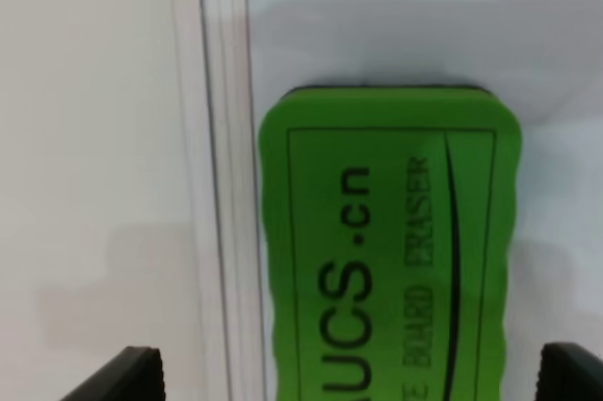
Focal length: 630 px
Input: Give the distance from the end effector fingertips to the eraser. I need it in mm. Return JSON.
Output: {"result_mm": 39}
